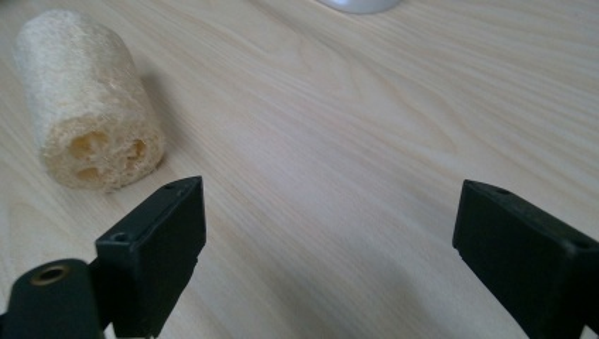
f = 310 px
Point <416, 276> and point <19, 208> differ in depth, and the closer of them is point <416, 276>.
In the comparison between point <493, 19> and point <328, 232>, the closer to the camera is point <328, 232>.
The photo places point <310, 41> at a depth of 20.5 cm.
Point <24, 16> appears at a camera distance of 24.0 cm.
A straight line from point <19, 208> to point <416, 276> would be 19.0 cm long.
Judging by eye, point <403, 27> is 20.7 cm from the camera.
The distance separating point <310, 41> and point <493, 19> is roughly 12.6 cm.
